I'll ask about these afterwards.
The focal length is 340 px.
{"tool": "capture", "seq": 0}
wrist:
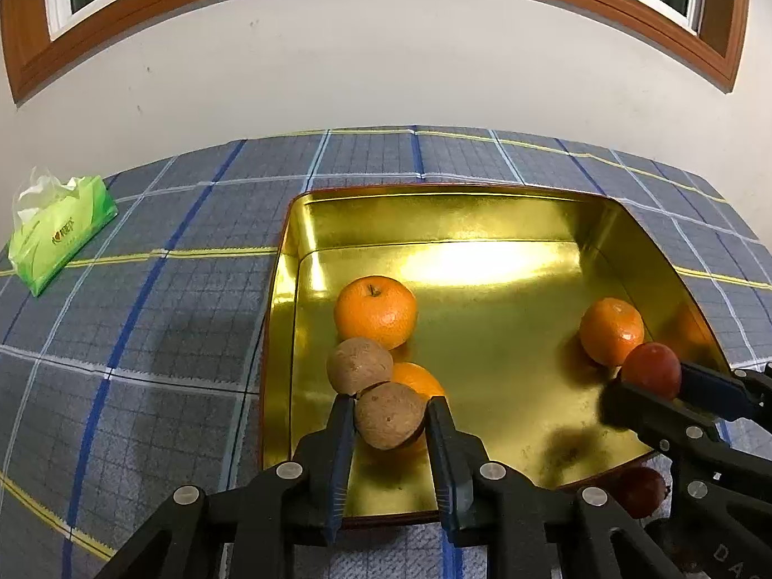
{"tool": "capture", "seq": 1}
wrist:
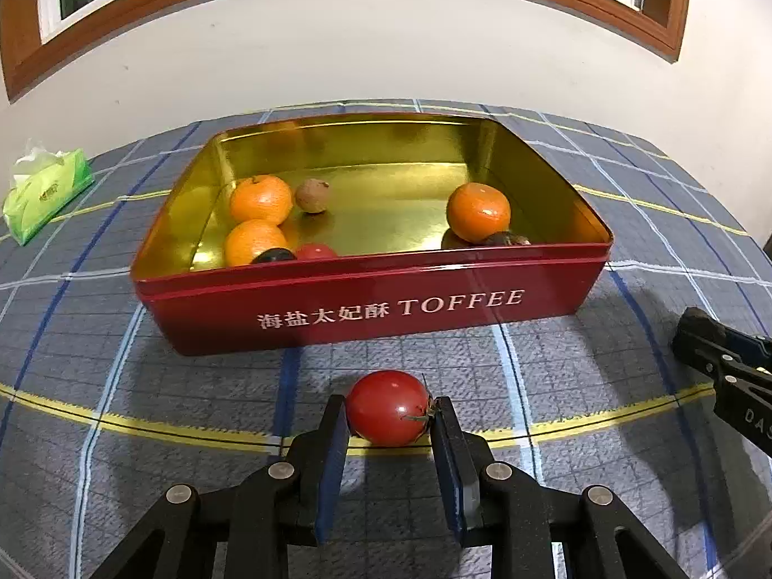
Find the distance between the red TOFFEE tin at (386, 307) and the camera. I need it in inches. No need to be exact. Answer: 6
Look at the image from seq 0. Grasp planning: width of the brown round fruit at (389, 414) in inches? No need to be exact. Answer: 1
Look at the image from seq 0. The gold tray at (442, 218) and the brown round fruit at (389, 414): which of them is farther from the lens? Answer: gold tray
